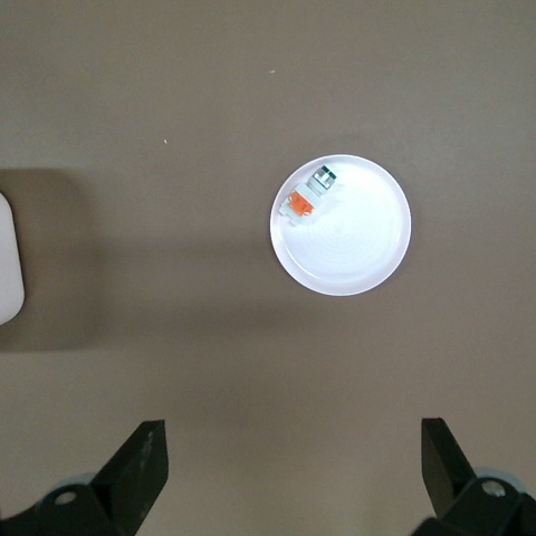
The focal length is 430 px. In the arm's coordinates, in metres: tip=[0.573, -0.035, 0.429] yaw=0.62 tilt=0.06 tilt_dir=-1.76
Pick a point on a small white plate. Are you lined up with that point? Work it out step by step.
Small white plate: pixel (346, 248)
Spot straight below the gripper: (326, 263)
Gap right in the picture: about 0.028 m
Gap up in the picture: about 0.020 m
Picture right, in the arm's axes = (cos(yaw), sin(yaw)) = (cos(0.62), sin(0.62)) = (0.814, 0.581)
Picture up, in the arm's axes = (-sin(yaw), cos(yaw)) = (-0.581, 0.814)
Move = gap right * picture right + gap up * picture up = 0.028 * (0.814, 0.581) + 0.020 * (-0.581, 0.814) = (0.011, 0.033) m
Goal = tip + move = (0.573, -0.035) + (0.011, 0.033) = (0.584, -0.002) m
Length of the move = sqrt(0.011^2 + 0.033^2) = 0.035 m
Lined up (within 0.02 m)? 0.035 >= 0.02, so no
